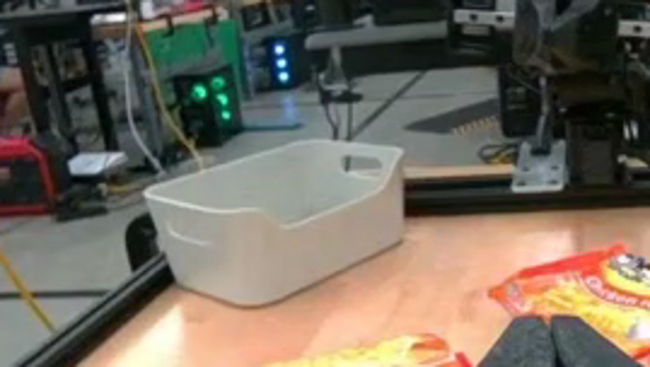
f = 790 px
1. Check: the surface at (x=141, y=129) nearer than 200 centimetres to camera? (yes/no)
no
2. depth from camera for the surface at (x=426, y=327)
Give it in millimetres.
Looks like 532 millimetres.
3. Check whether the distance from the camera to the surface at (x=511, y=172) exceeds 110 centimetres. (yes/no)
no
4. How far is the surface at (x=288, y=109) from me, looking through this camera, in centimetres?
The camera is 548.9 centimetres from the surface at (x=288, y=109).
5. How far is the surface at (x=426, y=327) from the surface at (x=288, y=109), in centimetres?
Just about 500.0 centimetres.
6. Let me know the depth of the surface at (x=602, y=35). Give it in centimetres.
It's roughly 52.8 centimetres from the lens.
